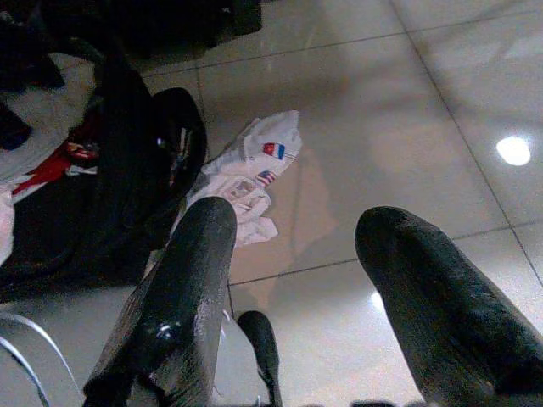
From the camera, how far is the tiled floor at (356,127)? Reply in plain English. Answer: Maybe 80.2 cm.
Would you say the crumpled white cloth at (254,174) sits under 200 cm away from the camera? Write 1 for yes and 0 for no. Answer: 1
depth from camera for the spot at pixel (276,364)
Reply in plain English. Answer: The camera is 58.1 cm from the spot at pixel (276,364).
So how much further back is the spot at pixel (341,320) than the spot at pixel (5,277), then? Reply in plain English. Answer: Around 17.8 cm deeper.
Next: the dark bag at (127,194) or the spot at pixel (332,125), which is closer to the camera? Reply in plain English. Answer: The dark bag at (127,194) is closest.
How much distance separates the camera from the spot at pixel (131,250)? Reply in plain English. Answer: Estimated at 61.3 cm.
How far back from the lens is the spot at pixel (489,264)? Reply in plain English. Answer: Close to 66.5 cm.
